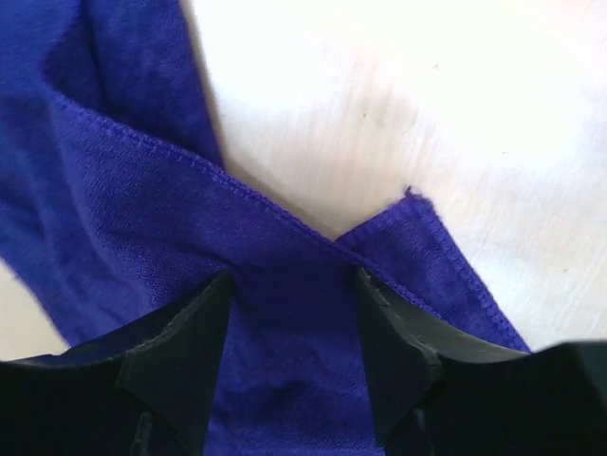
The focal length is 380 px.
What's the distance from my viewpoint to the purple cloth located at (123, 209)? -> about 138 mm
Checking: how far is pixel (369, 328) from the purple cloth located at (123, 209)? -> about 97 mm
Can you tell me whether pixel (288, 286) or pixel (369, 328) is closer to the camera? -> pixel (369, 328)
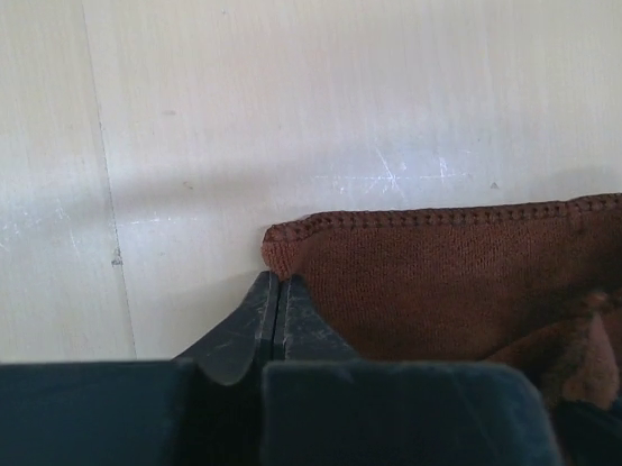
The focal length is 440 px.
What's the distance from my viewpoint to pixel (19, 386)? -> about 32 mm
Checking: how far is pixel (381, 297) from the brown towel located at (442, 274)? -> about 23 mm
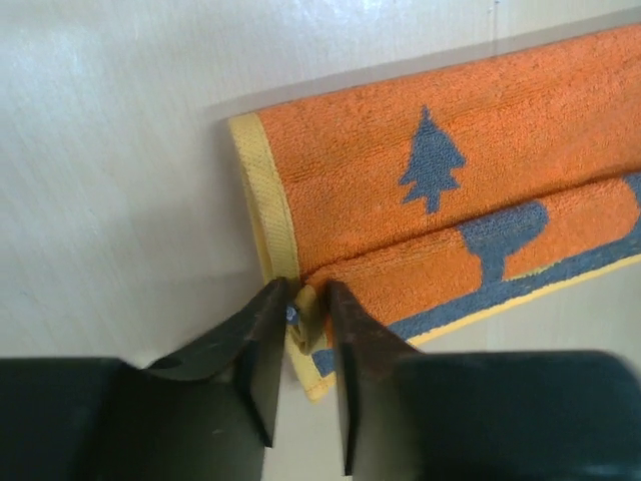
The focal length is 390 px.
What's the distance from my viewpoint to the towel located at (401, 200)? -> about 152 mm
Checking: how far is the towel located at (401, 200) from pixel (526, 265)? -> about 76 mm
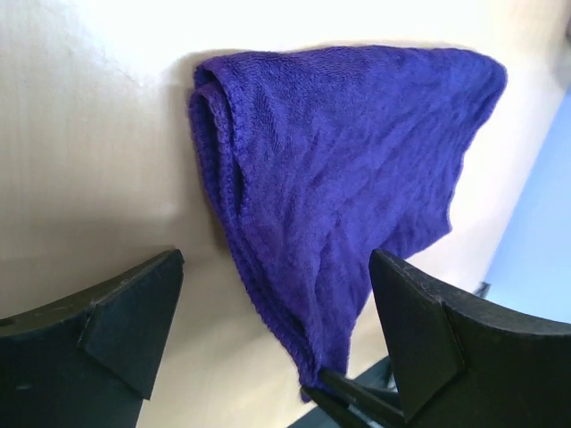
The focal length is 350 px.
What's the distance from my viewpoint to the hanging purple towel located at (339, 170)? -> about 197 mm
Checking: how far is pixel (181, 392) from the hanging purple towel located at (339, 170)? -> about 150 mm
